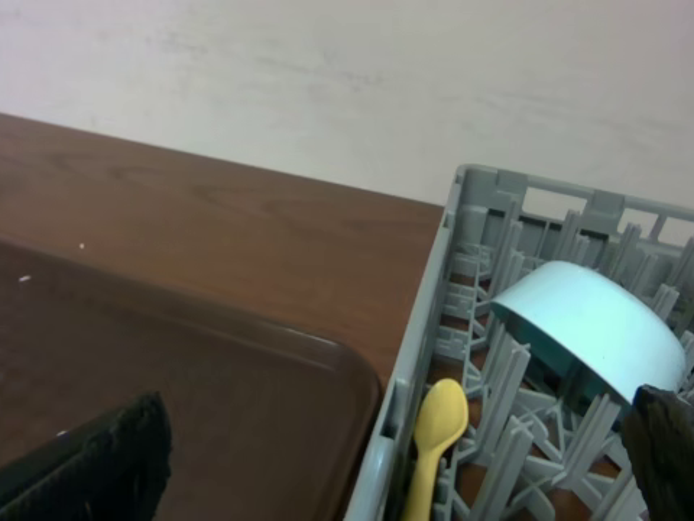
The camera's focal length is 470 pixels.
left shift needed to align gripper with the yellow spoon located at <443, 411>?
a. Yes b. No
b
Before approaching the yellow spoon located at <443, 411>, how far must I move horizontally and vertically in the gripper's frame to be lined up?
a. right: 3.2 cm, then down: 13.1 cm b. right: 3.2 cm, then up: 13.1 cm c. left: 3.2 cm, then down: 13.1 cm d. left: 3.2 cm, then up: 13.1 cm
a
